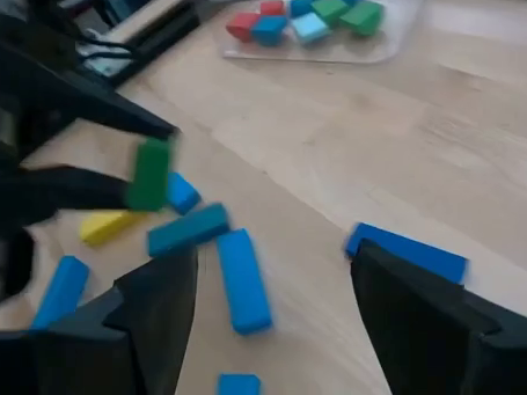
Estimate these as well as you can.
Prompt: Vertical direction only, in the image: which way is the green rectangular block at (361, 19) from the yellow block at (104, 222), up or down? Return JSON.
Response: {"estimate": "up"}

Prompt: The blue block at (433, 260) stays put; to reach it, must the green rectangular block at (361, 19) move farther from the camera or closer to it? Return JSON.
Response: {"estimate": "closer"}

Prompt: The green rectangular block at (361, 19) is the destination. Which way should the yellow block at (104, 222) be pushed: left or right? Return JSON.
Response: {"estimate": "right"}

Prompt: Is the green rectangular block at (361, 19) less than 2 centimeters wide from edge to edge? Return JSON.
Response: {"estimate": false}

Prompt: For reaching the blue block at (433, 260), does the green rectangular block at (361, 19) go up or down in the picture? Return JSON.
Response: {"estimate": "down"}

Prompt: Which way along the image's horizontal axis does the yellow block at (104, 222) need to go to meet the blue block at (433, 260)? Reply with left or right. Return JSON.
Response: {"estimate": "right"}

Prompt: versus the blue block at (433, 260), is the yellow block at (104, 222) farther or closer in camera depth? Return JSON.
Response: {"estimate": "farther"}

